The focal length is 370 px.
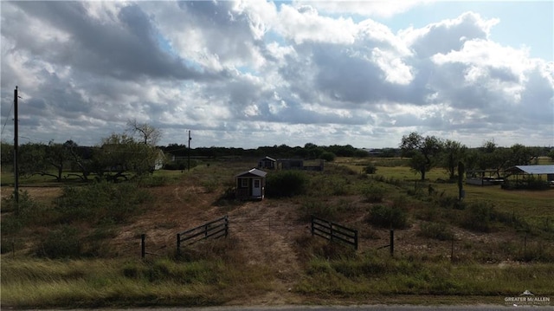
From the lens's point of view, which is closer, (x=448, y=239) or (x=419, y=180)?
(x=448, y=239)

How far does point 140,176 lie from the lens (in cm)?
5159

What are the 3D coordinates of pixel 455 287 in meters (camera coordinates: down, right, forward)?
(3.12, 4.25, 8.88)

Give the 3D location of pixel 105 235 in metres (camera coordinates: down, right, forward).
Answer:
(3.77, -8.13, 17.69)

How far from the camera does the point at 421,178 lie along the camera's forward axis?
63562 millimetres

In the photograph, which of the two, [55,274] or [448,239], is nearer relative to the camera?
[55,274]

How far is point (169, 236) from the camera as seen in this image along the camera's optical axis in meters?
17.9

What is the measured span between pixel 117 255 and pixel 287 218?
10.3 meters

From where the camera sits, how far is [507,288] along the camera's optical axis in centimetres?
877

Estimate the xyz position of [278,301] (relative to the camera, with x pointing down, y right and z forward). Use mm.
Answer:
(3232, 29, 8305)

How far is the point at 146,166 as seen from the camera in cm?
5503

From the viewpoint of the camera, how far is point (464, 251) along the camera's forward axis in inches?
566

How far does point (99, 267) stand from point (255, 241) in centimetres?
658

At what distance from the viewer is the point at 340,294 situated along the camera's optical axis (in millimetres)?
8602

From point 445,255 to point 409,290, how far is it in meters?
5.84

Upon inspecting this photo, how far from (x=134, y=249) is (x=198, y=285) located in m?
7.53

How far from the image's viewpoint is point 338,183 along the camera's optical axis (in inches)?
1586

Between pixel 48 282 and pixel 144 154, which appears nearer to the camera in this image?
pixel 48 282

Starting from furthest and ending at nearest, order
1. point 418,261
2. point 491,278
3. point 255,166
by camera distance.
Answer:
point 255,166
point 418,261
point 491,278

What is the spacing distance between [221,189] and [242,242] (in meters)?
23.5

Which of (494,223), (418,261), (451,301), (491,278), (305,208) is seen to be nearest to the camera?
(451,301)

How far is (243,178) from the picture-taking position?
32.0m

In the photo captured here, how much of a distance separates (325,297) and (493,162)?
68.4m
